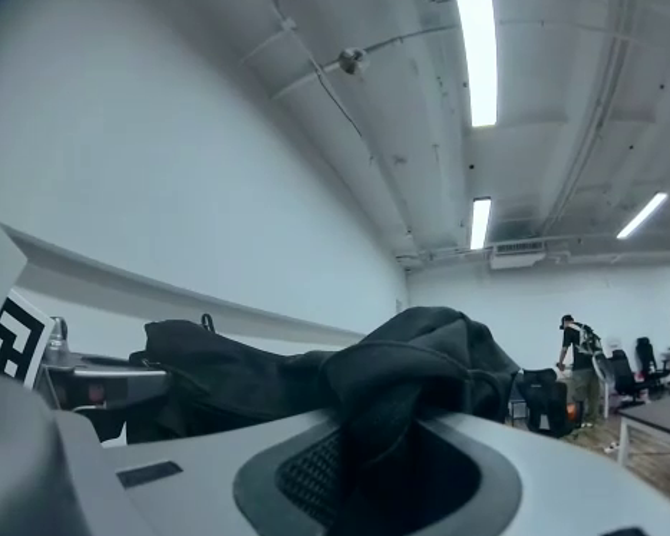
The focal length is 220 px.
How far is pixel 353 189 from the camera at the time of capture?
2544mm

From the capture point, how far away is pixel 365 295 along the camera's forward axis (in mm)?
2434

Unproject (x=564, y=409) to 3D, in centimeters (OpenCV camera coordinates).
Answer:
(185.1, 112.4, 89.9)

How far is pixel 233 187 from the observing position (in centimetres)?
120.7

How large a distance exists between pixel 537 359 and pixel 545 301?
1043mm

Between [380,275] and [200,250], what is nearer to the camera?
[200,250]

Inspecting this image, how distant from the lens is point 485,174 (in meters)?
2.19

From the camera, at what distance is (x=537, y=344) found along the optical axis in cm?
246.2

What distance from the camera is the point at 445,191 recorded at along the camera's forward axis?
8.190 ft

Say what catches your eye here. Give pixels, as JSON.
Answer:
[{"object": "bag", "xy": [403, 357]}]

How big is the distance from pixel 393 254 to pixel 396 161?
177.8cm

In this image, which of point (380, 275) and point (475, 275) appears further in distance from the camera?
point (475, 275)

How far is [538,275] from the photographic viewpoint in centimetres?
281.7

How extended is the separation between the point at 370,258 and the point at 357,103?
172.0 cm

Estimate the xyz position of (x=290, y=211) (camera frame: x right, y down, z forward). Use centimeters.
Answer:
(-32.9, -41.5, 160.8)

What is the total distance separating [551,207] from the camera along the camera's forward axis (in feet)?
7.38

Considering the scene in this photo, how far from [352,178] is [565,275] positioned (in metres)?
4.02
